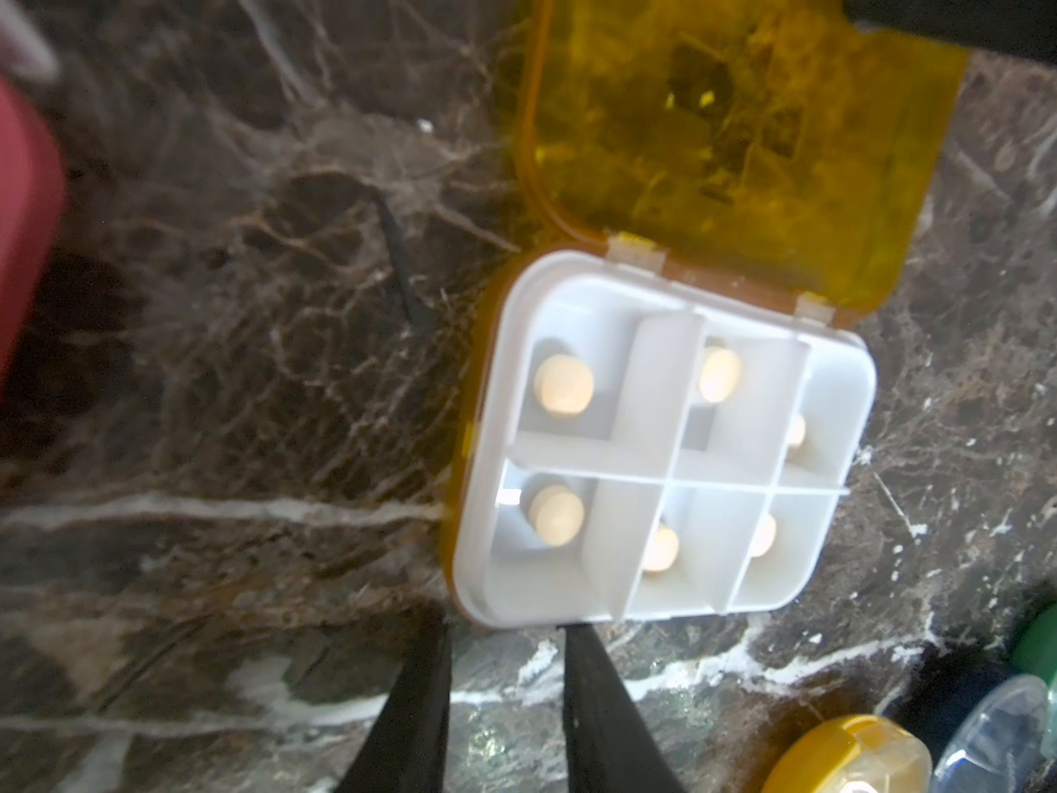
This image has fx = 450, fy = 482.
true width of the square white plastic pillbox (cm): 6
